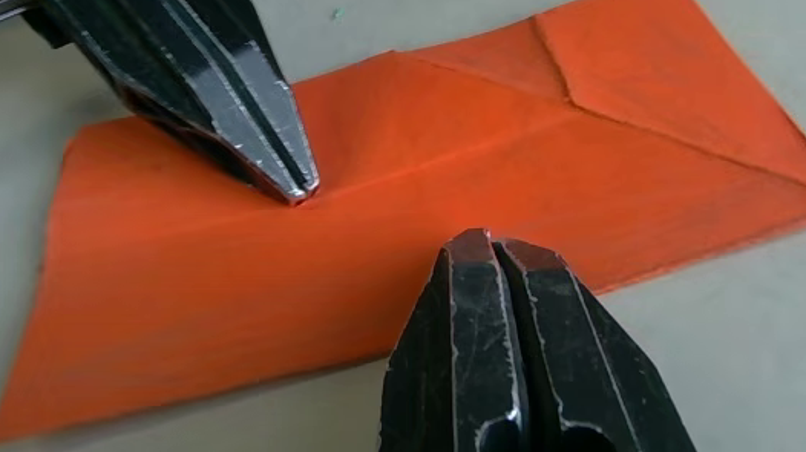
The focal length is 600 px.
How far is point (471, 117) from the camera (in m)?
0.12
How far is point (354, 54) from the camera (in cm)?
14.3
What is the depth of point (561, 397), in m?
0.06
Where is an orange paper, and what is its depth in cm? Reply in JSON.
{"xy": [596, 131], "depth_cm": 11.7}
